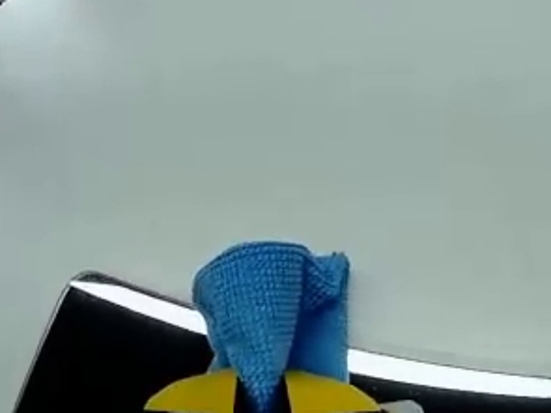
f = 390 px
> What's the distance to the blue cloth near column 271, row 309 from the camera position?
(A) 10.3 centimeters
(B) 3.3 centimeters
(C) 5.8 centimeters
A
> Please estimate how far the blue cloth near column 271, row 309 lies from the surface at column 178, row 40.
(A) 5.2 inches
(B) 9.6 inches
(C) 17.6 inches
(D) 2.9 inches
B
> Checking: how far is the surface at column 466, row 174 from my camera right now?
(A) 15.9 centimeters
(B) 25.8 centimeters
A
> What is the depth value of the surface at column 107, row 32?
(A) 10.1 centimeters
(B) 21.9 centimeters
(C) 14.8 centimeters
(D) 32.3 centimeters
D
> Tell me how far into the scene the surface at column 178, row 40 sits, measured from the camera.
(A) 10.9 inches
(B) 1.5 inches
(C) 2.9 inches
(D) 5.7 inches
A
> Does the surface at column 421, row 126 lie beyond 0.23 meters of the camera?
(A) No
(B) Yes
A
